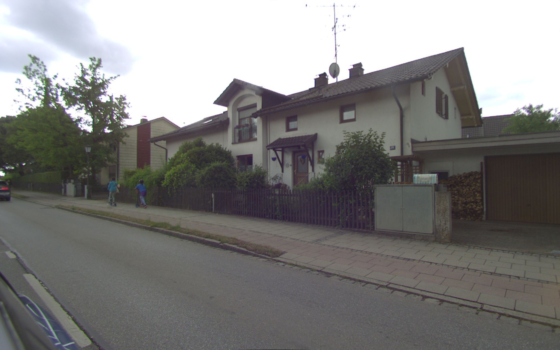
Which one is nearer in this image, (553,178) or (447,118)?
(553,178)

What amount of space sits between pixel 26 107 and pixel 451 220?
36.1m

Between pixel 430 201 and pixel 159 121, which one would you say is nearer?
pixel 430 201

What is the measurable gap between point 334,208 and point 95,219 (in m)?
9.34

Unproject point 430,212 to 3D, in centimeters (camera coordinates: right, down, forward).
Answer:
(345, 83, 650)

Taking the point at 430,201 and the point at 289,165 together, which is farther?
the point at 289,165

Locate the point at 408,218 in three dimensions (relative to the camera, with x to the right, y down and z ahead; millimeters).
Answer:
(3100, 998, 6780)

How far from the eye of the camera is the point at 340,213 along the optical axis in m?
8.20

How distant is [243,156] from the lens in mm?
16977

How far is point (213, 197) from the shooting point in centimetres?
1192

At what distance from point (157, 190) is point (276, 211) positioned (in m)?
8.41

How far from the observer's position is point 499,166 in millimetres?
10284

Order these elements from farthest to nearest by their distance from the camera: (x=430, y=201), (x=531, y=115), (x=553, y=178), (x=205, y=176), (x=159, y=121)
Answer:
(x=159, y=121), (x=531, y=115), (x=205, y=176), (x=553, y=178), (x=430, y=201)

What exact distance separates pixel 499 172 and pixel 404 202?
599 centimetres

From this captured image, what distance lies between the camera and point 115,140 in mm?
30906

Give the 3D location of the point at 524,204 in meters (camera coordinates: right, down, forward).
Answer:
(8.36, 0.99, 9.79)

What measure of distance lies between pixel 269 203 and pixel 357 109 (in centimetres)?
563

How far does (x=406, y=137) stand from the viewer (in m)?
11.0

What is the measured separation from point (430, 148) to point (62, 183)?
32.1m

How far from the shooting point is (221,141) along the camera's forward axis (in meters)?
18.9

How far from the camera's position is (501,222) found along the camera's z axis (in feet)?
32.5

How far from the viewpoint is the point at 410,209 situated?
6.77 metres

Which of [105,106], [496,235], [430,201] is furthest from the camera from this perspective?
[105,106]
